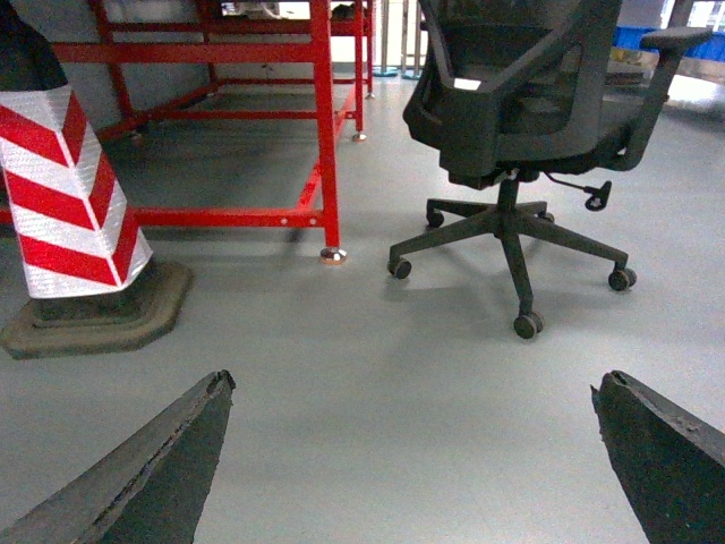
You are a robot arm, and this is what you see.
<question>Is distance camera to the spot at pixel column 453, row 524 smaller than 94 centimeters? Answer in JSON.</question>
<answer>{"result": true}</answer>
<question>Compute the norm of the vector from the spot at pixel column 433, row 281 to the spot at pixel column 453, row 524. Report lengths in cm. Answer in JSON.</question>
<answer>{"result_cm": 66.1}</answer>
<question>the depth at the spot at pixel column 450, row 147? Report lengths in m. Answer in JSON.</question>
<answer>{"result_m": 0.956}</answer>
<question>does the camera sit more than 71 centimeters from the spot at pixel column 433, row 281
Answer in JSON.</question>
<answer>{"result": true}</answer>
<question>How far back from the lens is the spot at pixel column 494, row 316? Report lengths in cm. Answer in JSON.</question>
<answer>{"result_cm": 108.8}</answer>
